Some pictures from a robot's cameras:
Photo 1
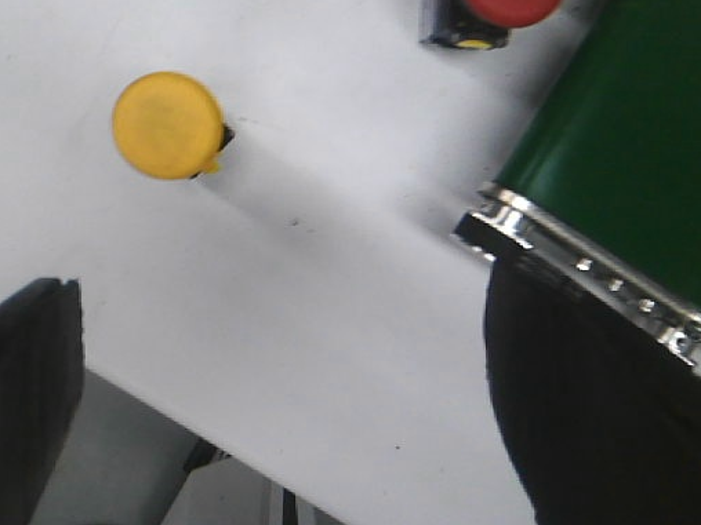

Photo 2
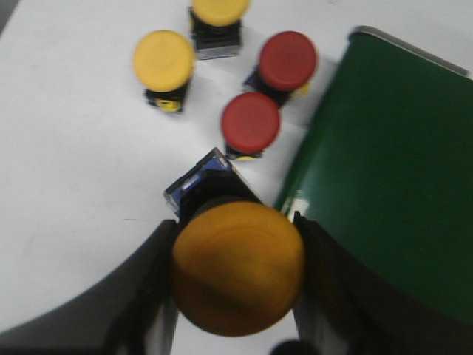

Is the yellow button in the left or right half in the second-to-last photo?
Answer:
left
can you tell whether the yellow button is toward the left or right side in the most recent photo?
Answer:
left
